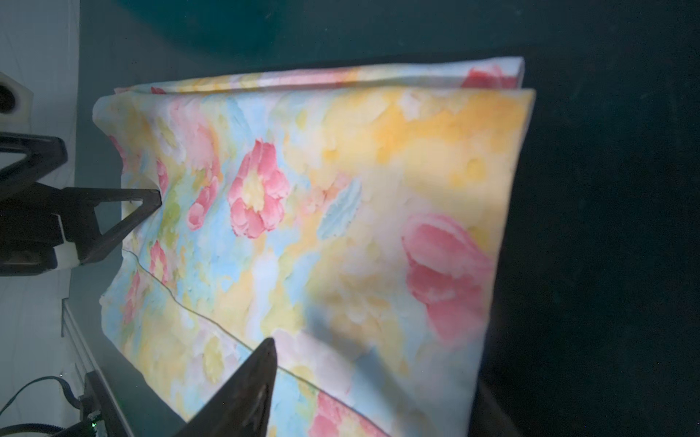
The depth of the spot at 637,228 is 7.2 centimetres.
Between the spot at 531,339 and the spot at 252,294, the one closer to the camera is the spot at 531,339.
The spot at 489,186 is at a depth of 7.1 centimetres.
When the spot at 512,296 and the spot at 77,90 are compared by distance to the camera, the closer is the spot at 512,296.
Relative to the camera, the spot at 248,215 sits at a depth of 13.1 centimetres.
